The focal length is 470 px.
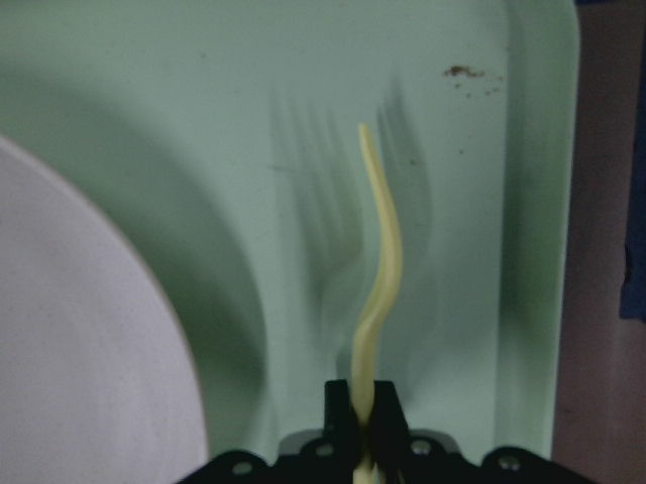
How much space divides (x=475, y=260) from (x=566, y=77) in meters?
0.059

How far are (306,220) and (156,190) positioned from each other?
0.047 m

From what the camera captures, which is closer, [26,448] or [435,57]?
[435,57]

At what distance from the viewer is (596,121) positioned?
13.9cm

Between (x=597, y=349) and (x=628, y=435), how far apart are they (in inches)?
1.40

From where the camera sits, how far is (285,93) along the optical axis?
138 mm

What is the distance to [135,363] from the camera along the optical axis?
152 millimetres

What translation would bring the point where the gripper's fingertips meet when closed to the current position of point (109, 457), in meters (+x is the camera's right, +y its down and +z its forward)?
(-0.086, 0.016, 0.001)

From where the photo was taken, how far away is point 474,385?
0.518ft

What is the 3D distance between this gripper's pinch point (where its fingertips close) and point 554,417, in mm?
67

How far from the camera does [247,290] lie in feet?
0.495

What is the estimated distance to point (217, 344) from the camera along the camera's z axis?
0.508ft

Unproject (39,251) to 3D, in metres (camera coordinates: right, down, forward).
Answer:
(-0.089, 0.002, 0.146)

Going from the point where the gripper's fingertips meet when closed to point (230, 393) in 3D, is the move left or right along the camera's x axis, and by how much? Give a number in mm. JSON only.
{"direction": "left", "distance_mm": 44}

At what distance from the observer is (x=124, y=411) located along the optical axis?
0.158 meters

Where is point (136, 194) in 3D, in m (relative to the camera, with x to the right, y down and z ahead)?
(-0.058, -0.015, 0.144)

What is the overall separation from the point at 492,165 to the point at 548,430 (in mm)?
93

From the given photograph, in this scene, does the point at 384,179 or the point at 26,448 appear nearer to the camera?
the point at 384,179

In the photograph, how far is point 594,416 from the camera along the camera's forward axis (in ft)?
0.526

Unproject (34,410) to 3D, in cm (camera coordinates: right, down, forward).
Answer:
(-9.9, 5.7, 15.9)

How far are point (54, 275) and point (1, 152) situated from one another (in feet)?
0.142

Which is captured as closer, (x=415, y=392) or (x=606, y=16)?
(x=606, y=16)

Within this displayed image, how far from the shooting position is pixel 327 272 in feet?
0.492

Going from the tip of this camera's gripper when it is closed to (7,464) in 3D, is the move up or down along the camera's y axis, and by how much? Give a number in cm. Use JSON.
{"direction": "down", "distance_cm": 1.9}

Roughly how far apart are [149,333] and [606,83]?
156mm
